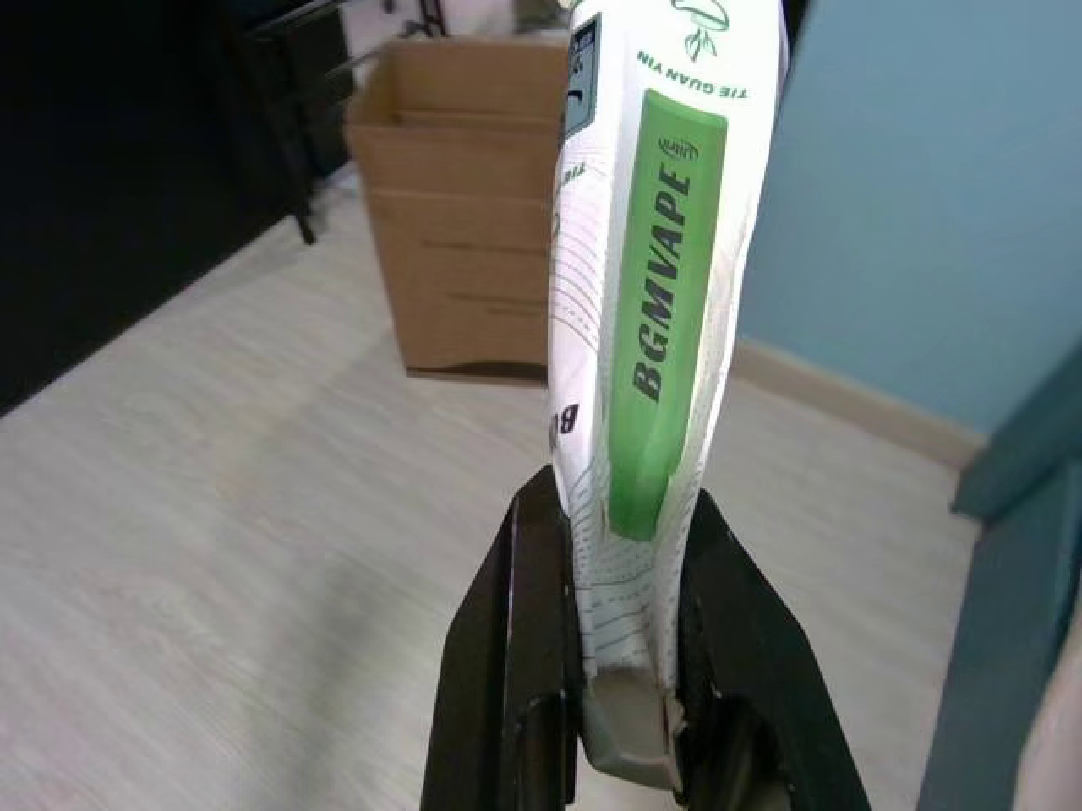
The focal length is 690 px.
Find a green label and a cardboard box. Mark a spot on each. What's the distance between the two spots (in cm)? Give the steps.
Green label: at (670, 228), depth ≈ 7.8 cm
Cardboard box: at (457, 296), depth ≈ 87.3 cm
Offset across the image ≈ 16.9 cm
Depth offset = 87.3 - 7.8 = 79.5 cm
Distance = sqrt(offset across the image^2 + depth offset^2) = sqrt(16.9^2 + 79.5^2) = 81.3 cm
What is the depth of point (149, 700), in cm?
78.7
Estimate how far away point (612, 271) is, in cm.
7.7
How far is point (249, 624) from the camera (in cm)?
83.8
